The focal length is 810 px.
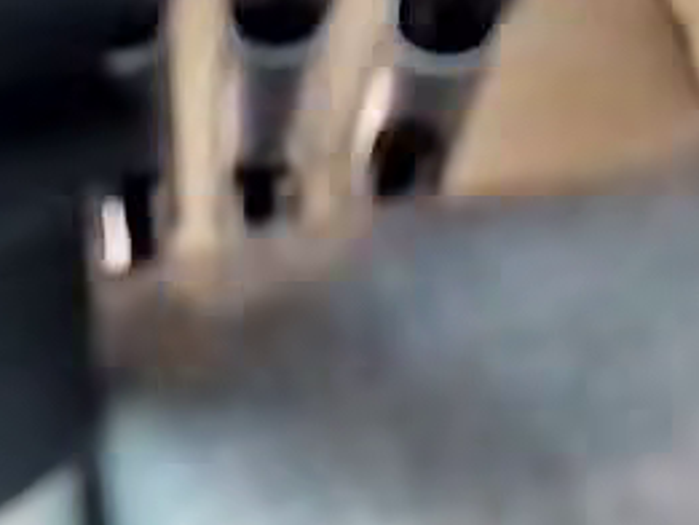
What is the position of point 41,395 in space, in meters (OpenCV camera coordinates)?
(-0.021, 0.009, 0.052)

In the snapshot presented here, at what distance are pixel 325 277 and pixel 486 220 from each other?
0.044ft

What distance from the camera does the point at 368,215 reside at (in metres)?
0.073

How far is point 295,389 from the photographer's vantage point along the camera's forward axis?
6.6cm

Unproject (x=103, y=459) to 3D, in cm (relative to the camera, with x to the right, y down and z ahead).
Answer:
(-2.0, 1.6, 6.3)

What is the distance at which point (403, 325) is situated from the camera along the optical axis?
6.7 centimetres

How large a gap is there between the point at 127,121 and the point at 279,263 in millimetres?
27

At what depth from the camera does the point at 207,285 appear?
0.072m

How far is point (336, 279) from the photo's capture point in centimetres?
7.0

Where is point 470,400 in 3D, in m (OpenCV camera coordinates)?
(0.009, 0.010, 0.064)

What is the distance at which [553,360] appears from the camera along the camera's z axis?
6.5 cm

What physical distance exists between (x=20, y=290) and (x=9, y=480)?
14 mm

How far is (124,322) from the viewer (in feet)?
0.230

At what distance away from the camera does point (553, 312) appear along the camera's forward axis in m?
0.067

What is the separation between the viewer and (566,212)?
0.071 metres

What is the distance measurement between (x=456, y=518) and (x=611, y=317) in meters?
0.019

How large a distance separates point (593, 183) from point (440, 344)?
0.018m
